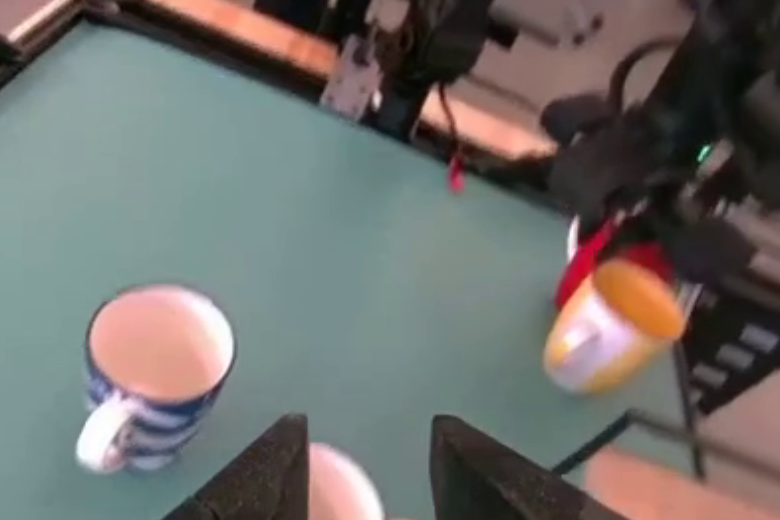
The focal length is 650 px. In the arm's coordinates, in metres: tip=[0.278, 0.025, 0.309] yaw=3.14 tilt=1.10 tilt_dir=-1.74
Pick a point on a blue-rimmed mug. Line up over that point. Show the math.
Blue-rimmed mug: at (159, 346)
Where the gripper would land: below the picture
Error right in the picture ≈ -0.036 m
Error up in the picture ≈ 0.176 m
Picture right, in the arm's axes = (cos(yaw), sin(yaw)) = (cos(3.14), sin(3.14)) = (-1.000, 0.002)
Picture up, in the arm's axes = (-sin(yaw), cos(yaw)) = (-0.002, -1.000)
Move = error right × picture right + error up × picture up = -0.036 × (-1.000, 0.002) + 0.176 × (-0.002, -1.000) = (0.036, -0.176) m
New position = tip + move = (0.278, 0.025) + (0.036, -0.176) = (0.314, -0.151) m
Length of the move = √(0.036² + (-0.176)²) = 0.180 m
Already lined up (within 0.02 m)? 0.180 ≥ 0.02, so no
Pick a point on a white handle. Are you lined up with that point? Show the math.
White handle: at (98, 451)
Where the gripper would land: below the picture
Error right in the picture ≈ -0.057 m
Error up in the picture ≈ 0.118 m
Picture right, in the arm's axes = (cos(yaw), sin(yaw)) = (cos(3.14), sin(3.14)) = (-1.000, 0.002)
Picture up, in the arm's axes = (-sin(yaw), cos(yaw)) = (-0.002, -1.000)
Move = error right × picture right + error up × picture up = -0.057 × (-1.000, 0.002) + 0.118 × (-0.002, -1.000) = (0.057, -0.118) m
New position = tip + move = (0.278, 0.025) + (0.057, -0.118) = (0.335, -0.093) m
Length of the move = √(0.057² + (-0.118)²) = 0.131 m
Lined up (within 0.02 m)? 0.131 ≥ 0.02, so no
